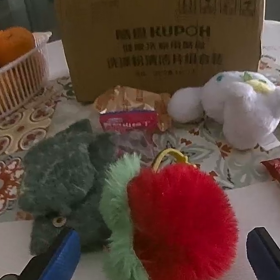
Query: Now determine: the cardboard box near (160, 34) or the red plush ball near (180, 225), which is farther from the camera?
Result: Probably the cardboard box.
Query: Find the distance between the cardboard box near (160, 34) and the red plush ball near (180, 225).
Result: I'd say 210 millimeters.
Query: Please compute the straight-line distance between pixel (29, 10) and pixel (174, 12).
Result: Around 1515 millimeters.
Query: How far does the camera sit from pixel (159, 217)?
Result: Approximately 119 millimeters.
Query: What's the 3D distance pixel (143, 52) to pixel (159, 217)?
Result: Estimated: 206 millimeters.
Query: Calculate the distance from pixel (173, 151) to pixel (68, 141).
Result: Straight line: 86 millimeters.
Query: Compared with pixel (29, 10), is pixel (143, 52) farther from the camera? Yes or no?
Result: no
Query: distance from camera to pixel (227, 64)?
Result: Its depth is about 270 millimeters.
